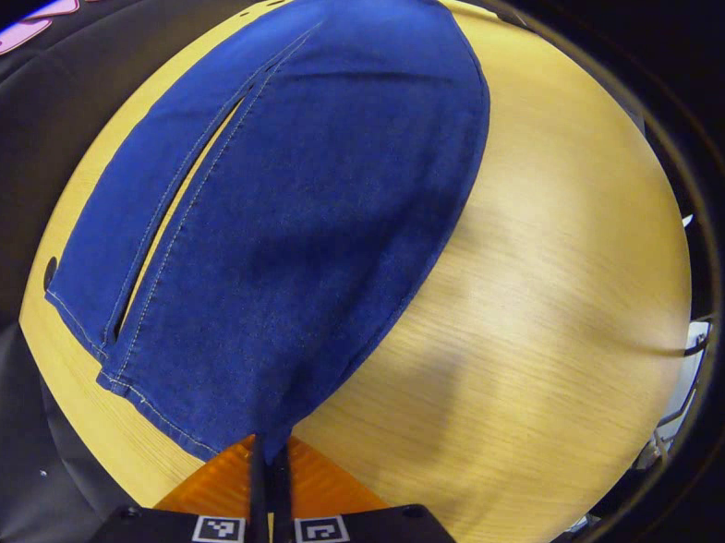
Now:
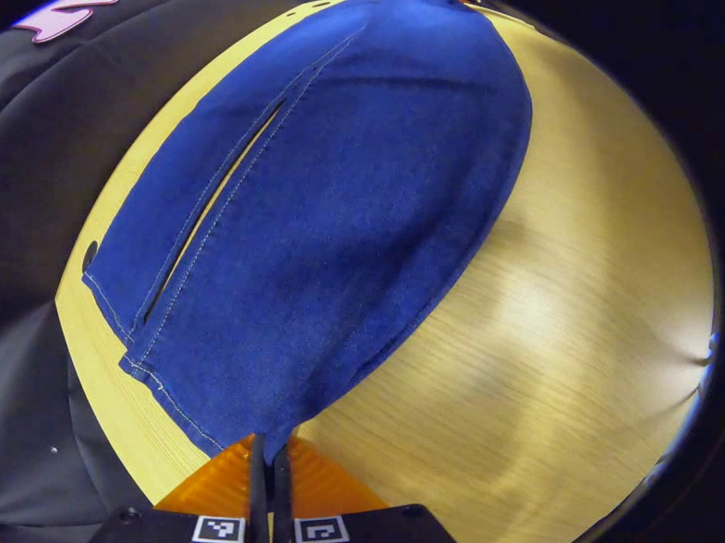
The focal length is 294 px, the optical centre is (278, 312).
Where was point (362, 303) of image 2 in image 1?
[335, 296]
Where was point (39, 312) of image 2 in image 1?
[5, 337]
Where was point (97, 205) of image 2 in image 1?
[52, 221]
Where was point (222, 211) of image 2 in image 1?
[183, 216]
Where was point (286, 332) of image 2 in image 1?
[264, 332]
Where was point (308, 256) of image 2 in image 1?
[277, 255]
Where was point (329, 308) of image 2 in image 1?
[303, 304]
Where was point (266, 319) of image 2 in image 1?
[241, 320]
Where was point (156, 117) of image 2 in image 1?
[107, 126]
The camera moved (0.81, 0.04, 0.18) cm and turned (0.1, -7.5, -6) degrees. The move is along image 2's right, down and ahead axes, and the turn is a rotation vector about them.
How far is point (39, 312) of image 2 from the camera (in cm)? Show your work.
Same point in image 1: (5, 337)
Lens distortion: too large to triangulate
Estimated depth ≈ 46.3 cm
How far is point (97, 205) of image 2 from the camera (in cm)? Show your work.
Same point in image 1: (52, 221)
Lens distortion: too large to triangulate
Estimated depth ≈ 44.5 cm
